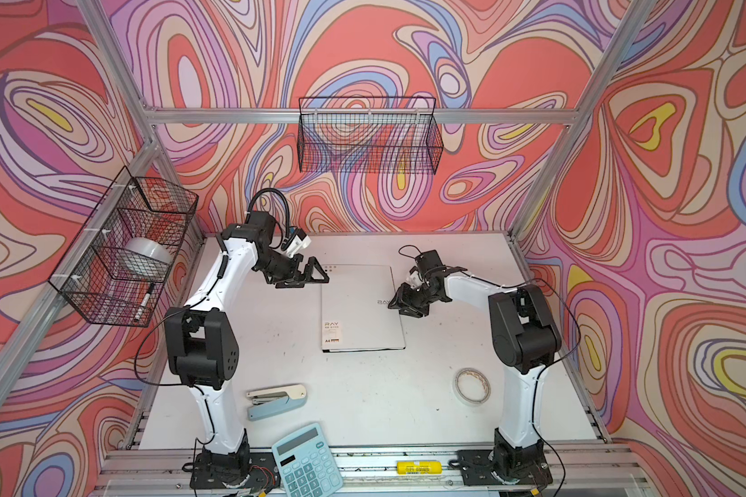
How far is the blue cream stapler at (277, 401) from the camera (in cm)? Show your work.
Actual size: about 14.5 cm
Opposite edges: (248, 405), (306, 397)
Size in pixels = sqrt((306 - 248)^2 + (405 - 397)^2) = 59 px
Focal length: about 330 px
Depth = focal length * actual size / size in pixels = 330 * 14.5 / 59 = 81.1 cm
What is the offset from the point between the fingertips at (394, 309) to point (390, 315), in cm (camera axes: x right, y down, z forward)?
-1.3, 2.0, -0.3
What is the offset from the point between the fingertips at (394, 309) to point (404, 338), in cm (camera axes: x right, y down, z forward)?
2.1, 7.8, -6.0
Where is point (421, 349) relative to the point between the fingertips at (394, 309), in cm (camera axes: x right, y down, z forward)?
6.6, 10.7, -7.1
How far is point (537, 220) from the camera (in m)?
1.155
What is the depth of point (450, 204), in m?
1.186
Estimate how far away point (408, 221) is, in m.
1.243
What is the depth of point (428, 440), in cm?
79.0
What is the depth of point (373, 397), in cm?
85.6
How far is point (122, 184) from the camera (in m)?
0.812
